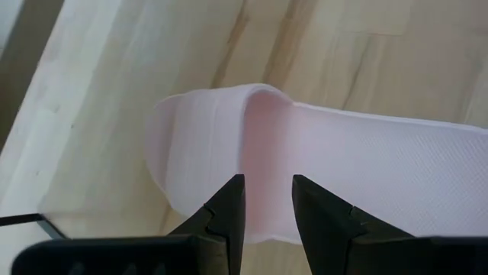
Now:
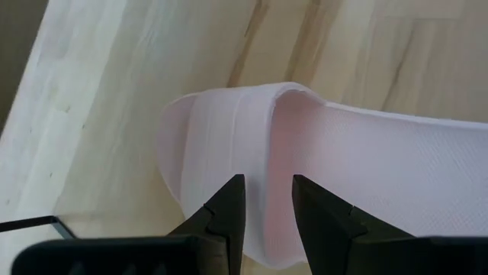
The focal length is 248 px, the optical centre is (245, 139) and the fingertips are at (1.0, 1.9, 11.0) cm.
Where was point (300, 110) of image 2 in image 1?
[271, 109]
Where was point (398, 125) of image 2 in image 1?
[354, 122]
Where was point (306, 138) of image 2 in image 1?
[278, 133]
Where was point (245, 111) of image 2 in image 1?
[223, 110]
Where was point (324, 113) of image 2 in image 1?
[292, 111]
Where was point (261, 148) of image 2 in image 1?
[235, 143]
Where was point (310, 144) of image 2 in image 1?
[281, 139]
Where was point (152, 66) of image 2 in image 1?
[140, 70]
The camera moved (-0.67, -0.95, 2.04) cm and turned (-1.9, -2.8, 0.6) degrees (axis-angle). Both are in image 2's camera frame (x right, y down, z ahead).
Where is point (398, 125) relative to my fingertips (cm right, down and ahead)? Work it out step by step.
Match in image 1: (354, 122)
Lens distortion: small
Corrected for the turn = (354, 122) rotated by (1.9, 2.8, -0.6) degrees = (369, 112)
Disparity in x = 369 - 398 = -29 px
Pixels from centre = 369 - 245 = 124 px
Depth = (focal length * move right - pixels from centre * move ahead) / disparity = (248 * (-0.67) - 124 * 2.04) / (-29) = (-166.16 - 252.96) / (-29) = -419.12 / (-29) = 14.5 cm
Right of the camera = (x - centre x) * depth / focal length = (398 - 245) * 14.5 / 248 = 8.9 cm
Down from the camera = (y - centre y) * depth / focal length = (125 - 139) * 14.5 / 248 = -0.8 cm
Offset = (right, down, depth) - fingertips = (8.9, -0.8, 14.5) - (1.0, 1.9, 11.0) = (7.9, -2.7, 3.5) cm
Between the fingers? no
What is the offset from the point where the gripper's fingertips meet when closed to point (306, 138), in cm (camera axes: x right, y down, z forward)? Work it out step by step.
Match in image 1: (278, 133)
Lens distortion: small
Corrected for the turn = (278, 133) rotated by (1.9, 2.8, -0.6) degrees = (290, 124)
Disparity in x = 290 - 306 = -16 px
Pixels from centre = 290 - 245 = 45 px
Depth = (focal length * move right - pixels from centre * move ahead) / disparity = (248 * (-0.67) - 45 * 2.04) / (-16) = (-166.16 - 91.8) / (-16) = -257.96 / (-16) = 16.1 cm
Right of the camera = (x - centre x) * depth / focal length = (306 - 245) * 16.1 / 248 = 4.0 cm
Down from the camera = (y - centre y) * depth / focal length = (138 - 139) * 16.1 / 248 = -0.1 cm
Offset = (right, down, depth) - fingertips = (4.0, -0.1, 16.1) - (1.0, 1.9, 11.0) = (3.0, -2.0, 5.1) cm
Between the fingers? no
